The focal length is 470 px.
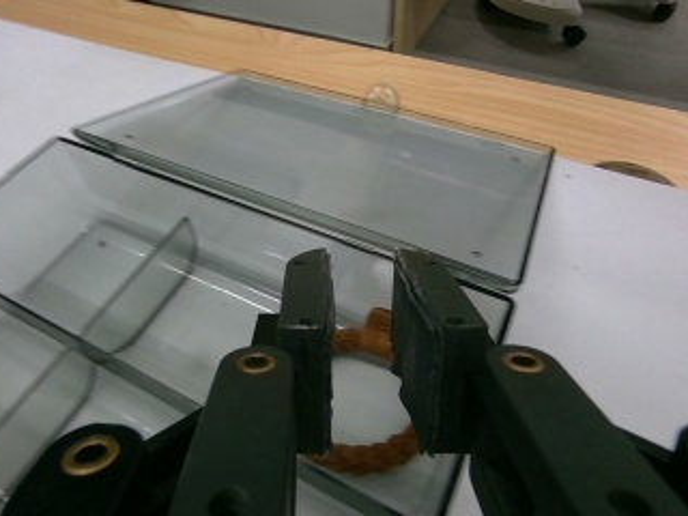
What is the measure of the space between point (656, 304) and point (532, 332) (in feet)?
0.167

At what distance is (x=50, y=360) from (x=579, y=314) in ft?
0.657

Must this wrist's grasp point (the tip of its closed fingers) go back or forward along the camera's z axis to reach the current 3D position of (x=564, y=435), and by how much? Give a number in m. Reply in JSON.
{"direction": "back", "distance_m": 0.056}

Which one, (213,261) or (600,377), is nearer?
(600,377)

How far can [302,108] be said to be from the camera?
0.840 ft

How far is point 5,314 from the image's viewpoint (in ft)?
0.595

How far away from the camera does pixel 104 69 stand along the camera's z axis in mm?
300

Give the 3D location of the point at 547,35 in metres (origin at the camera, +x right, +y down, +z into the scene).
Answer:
(0.662, -0.728, 1.555)

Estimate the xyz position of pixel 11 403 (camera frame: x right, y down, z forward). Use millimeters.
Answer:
(-119, 52, 159)

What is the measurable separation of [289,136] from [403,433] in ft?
0.516

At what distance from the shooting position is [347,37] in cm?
144.1

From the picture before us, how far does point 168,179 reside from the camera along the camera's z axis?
16.9cm

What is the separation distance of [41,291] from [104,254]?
0.094ft

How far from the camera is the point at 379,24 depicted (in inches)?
54.08

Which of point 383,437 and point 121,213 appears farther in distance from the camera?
point 121,213

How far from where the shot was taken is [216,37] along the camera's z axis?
14.31 inches

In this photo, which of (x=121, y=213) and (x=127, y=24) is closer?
(x=121, y=213)

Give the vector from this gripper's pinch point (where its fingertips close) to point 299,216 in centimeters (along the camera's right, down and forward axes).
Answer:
(-1.7, -2.0, 4.0)

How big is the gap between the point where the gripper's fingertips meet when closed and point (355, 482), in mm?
66

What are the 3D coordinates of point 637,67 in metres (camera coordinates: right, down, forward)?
(0.873, -0.568, 1.432)

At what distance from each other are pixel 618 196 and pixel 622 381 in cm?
9.3

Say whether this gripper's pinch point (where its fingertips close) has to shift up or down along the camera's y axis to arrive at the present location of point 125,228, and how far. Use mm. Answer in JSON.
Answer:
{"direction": "up", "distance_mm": 20}

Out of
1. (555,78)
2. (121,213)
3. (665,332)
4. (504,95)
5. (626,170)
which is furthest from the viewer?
(555,78)

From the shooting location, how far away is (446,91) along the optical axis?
310 millimetres

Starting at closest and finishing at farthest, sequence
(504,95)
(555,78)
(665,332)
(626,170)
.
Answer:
(665,332) → (626,170) → (504,95) → (555,78)

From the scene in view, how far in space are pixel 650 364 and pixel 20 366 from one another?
0.749 feet

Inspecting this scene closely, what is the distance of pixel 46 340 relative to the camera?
0.174 metres
